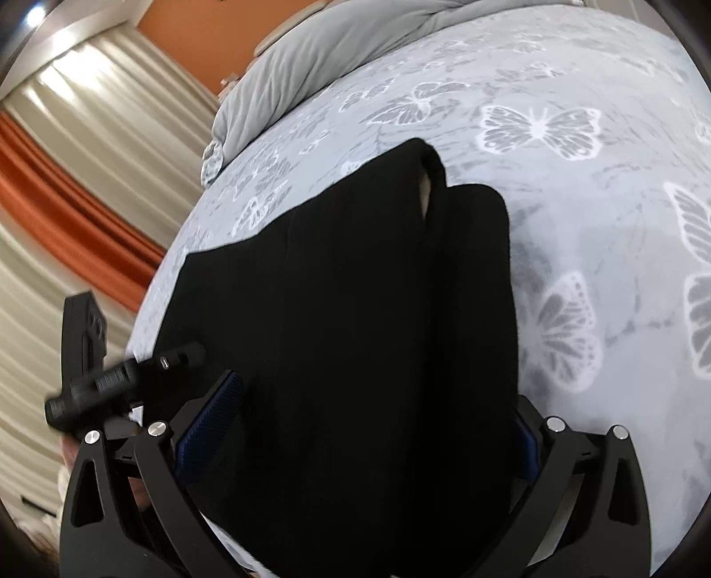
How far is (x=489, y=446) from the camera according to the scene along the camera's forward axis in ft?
0.238

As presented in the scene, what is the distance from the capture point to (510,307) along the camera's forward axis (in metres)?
0.093

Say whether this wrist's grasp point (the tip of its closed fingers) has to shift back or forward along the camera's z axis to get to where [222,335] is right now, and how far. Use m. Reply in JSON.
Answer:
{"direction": "forward", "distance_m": 0.051}

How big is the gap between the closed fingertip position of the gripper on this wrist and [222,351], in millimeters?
104

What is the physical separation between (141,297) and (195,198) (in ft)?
2.597

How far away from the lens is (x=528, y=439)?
0.061m

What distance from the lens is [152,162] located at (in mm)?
1295

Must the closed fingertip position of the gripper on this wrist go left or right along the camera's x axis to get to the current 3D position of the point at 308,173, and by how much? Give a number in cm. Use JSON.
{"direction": "left", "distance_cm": 5.8}

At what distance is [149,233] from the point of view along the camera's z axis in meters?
1.282

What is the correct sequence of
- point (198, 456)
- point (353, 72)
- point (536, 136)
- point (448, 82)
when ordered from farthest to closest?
point (353, 72)
point (448, 82)
point (536, 136)
point (198, 456)

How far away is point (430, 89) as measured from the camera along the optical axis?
0.897ft

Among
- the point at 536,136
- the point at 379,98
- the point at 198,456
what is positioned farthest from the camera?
the point at 379,98

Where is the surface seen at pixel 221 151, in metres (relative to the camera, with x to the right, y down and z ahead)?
(-0.532, -0.555, 0.911)

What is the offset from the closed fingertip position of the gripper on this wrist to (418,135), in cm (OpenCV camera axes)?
(6.0, -18.0, 9.4)

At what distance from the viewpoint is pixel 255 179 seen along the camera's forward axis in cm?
49.2

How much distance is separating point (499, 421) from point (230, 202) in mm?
586

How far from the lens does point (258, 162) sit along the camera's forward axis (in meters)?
0.576

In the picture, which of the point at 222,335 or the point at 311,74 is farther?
the point at 311,74

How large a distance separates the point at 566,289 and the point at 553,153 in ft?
0.335

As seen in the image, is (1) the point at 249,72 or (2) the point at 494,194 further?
(1) the point at 249,72

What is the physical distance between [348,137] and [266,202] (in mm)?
147

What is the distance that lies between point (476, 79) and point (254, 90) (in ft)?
2.800

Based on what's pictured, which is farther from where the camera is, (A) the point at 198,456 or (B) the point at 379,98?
(B) the point at 379,98

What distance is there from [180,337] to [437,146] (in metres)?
0.274

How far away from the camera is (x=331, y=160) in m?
0.302

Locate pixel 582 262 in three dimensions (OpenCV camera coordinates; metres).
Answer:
(0.104, -0.012, 0.092)

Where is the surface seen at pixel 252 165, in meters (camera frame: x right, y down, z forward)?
(-0.254, -0.309, 0.604)
